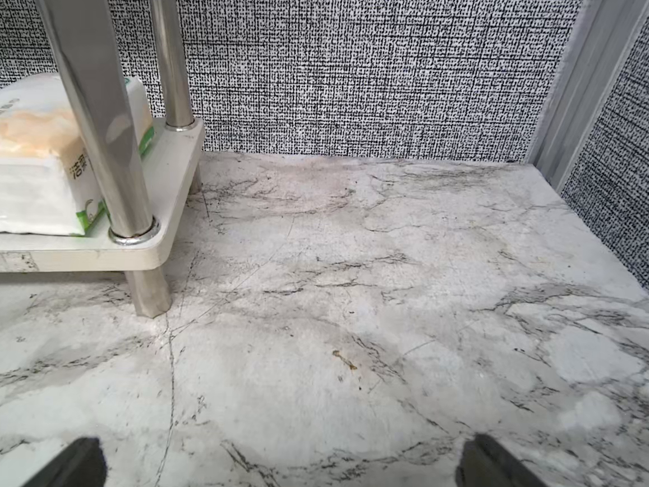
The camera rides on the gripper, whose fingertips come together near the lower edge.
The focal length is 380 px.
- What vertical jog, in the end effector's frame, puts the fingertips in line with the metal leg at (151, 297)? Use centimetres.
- 5.6 cm down.
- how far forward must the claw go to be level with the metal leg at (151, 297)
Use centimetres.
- ~15.4 cm.
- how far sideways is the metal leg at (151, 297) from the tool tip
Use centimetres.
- 9.1 cm to the left.
